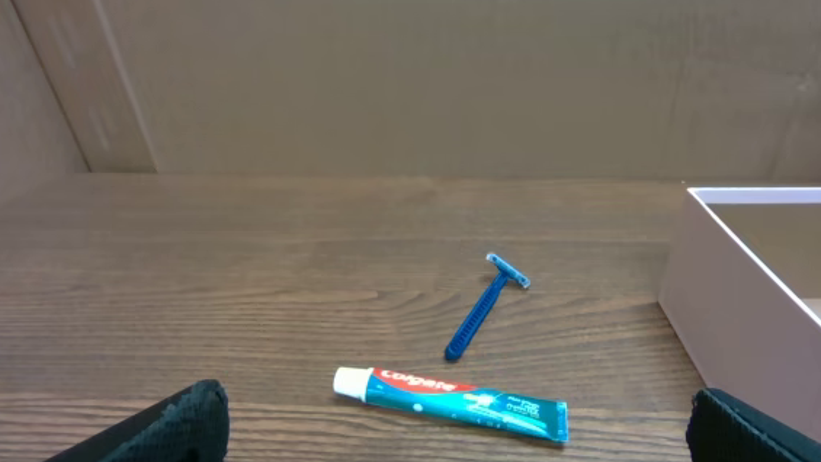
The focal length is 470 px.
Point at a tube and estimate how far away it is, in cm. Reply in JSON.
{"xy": [481, 406], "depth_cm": 28.0}
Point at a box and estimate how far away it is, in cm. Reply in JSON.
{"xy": [791, 300], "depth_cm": 22.8}
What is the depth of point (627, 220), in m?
0.513
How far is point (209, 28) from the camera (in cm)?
53.1
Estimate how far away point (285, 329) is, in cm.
36.1
